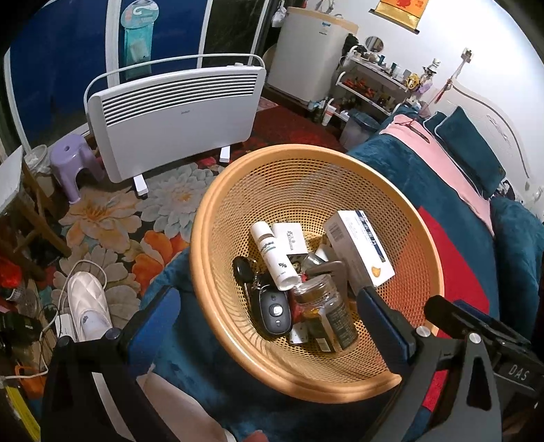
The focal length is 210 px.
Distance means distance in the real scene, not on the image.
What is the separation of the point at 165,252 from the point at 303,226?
611mm

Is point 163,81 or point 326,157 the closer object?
point 326,157

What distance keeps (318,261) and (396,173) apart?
1.444 ft

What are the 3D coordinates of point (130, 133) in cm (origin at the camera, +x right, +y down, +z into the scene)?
(-53.1, -33.4, 62.1)

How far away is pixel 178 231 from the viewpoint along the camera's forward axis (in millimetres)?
770

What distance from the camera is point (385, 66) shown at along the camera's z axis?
114.0 centimetres

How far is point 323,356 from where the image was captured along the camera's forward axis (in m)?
0.18

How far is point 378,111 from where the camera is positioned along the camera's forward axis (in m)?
1.35

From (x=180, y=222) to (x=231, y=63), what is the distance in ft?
4.85

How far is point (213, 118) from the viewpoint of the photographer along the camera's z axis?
32.96 inches

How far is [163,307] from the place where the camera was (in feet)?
0.27

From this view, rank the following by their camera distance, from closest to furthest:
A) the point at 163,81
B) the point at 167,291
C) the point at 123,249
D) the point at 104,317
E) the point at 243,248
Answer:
the point at 167,291, the point at 243,248, the point at 104,317, the point at 163,81, the point at 123,249

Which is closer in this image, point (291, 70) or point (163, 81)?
point (163, 81)

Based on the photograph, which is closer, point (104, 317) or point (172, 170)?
point (104, 317)

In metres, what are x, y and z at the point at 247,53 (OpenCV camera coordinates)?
(-0.209, -1.478, 1.428)

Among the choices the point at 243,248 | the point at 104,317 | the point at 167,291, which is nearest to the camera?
the point at 167,291

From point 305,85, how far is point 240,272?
1.63 m

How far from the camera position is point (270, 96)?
5.339 feet

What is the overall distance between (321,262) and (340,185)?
0.11 meters

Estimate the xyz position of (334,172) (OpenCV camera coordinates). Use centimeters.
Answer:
(8.4, -6.4, 26.9)

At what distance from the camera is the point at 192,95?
67.4cm

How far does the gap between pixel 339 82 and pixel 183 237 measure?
5.063 ft

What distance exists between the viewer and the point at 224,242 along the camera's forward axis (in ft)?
0.66
